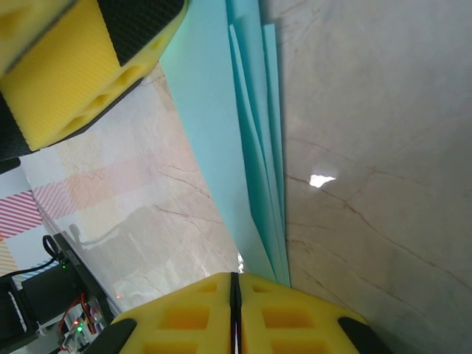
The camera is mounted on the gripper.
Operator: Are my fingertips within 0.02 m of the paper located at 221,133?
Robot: no
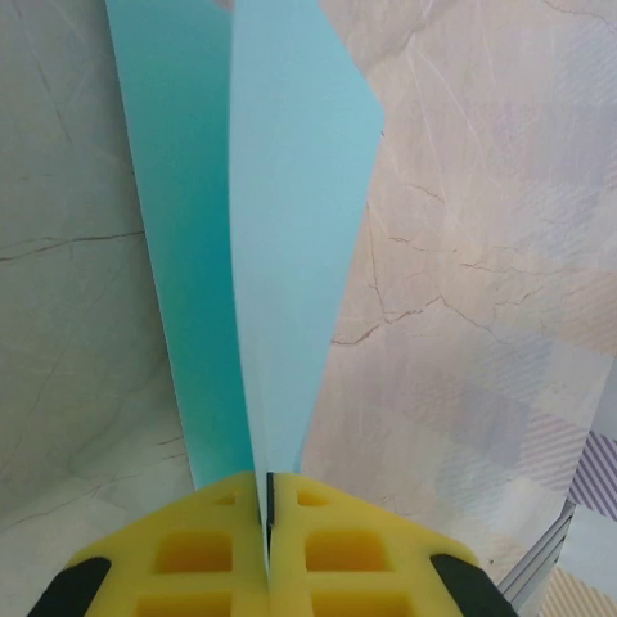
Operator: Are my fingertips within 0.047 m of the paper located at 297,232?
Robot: no
